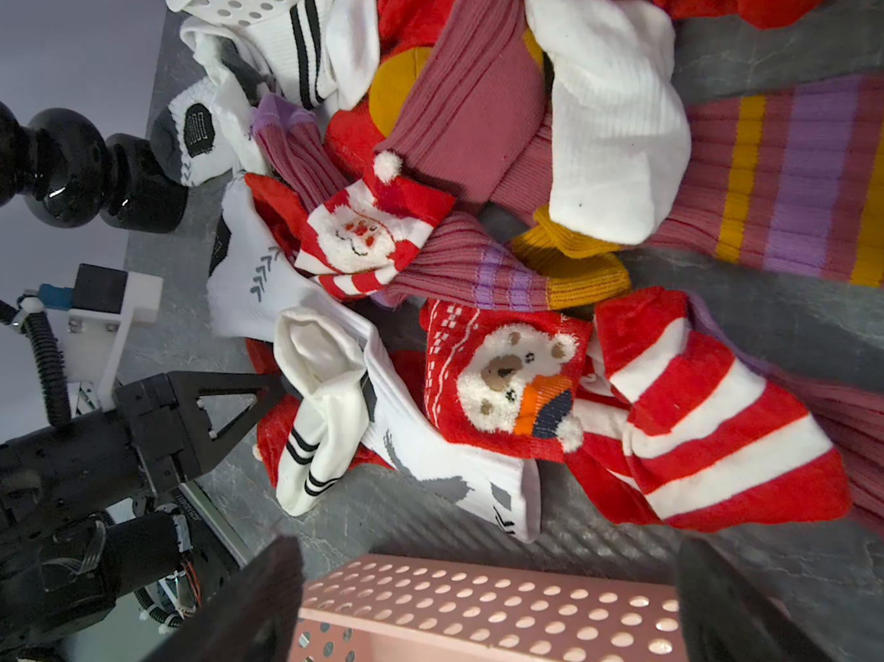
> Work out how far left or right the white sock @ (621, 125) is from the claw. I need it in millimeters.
Roughly 62 millimeters to the right for the white sock @ (621, 125).
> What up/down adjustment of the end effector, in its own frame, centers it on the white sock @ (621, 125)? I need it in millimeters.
The up/down offset of the white sock @ (621, 125) from the tool axis, in the gripper's frame, is 72 millimeters up.
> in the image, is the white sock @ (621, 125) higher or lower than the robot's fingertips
The white sock @ (621, 125) is higher in the image.
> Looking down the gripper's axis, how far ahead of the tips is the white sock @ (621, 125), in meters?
Close to 0.155 meters.
